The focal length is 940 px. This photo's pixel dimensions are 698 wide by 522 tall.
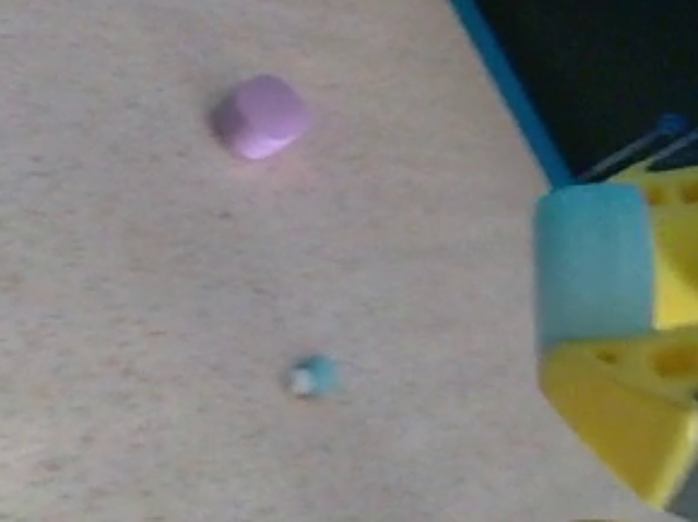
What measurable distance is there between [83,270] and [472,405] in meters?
0.26

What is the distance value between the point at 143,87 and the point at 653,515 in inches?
17.20

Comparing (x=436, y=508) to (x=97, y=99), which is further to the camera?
(x=436, y=508)

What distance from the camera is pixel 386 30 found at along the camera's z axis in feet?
2.39

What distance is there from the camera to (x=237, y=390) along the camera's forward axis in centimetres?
43.0

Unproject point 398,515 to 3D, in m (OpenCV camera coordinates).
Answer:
(0.023, 0.124, 0.468)

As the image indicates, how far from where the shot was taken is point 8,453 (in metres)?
0.33

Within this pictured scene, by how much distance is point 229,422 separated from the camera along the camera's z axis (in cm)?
41.8

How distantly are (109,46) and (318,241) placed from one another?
157 millimetres

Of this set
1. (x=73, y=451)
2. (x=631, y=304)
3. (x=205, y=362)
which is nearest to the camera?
(x=631, y=304)

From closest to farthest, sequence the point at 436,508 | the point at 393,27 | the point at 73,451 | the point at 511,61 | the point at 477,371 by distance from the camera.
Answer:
the point at 73,451 < the point at 436,508 < the point at 477,371 < the point at 393,27 < the point at 511,61

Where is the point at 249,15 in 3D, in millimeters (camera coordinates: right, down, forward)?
(-65, -159, 597)

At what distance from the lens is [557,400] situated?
0.754 ft

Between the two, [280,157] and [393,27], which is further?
[393,27]

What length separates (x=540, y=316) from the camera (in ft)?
0.74

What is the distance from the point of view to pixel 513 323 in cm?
64.2

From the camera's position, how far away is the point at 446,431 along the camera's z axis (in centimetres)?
52.9

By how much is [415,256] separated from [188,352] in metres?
0.21

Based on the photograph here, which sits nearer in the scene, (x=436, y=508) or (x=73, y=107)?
(x=73, y=107)

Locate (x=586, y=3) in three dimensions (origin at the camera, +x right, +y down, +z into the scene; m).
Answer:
(0.209, -0.229, 0.849)

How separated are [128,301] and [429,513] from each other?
7.52 inches

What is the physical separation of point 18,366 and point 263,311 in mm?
145

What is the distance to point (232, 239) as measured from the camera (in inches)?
18.83
